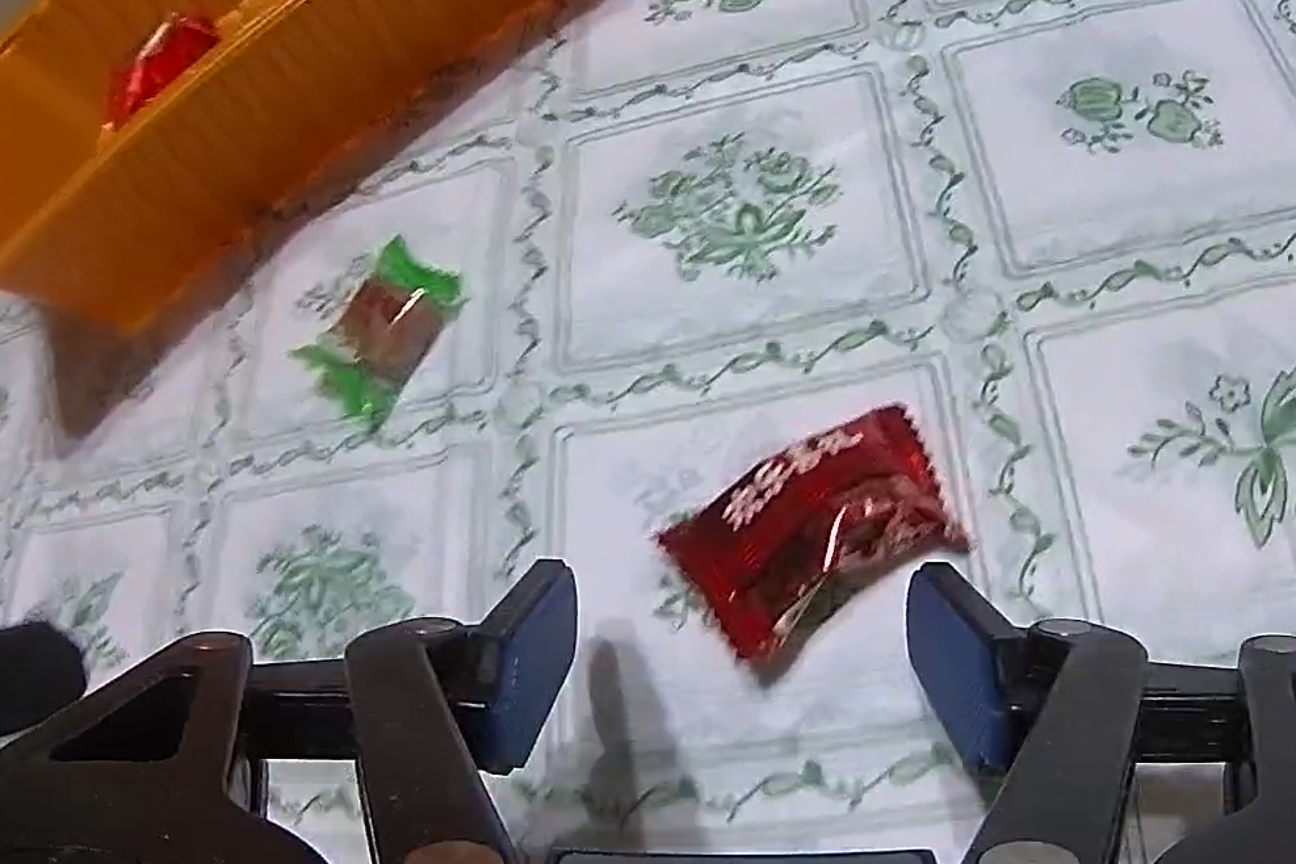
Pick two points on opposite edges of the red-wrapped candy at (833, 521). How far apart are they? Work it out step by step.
Actual size ≈ 4.9 cm
Edges: (704, 605), (930, 459)
Apparent size = √((930 − 704)² + (605 − 459)²) = 269 px
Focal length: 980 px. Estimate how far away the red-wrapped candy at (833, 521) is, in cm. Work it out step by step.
Distance from the camera = focal length × actual size / apparent size = 980 × 4.9 / 269 = 17.9 cm
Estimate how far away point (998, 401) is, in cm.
18.8
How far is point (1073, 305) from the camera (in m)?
0.194
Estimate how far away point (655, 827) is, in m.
0.163
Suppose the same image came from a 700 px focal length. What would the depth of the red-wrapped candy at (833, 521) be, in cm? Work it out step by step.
Distance from the camera = focal length × actual size / apparent size = 700 × 4.9 / 269 = 12.8 cm
